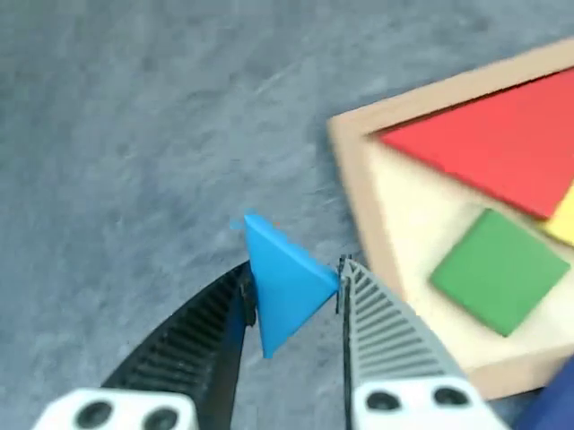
> Is the green square more than 7.1 centimetres in width? Return a boolean.
false
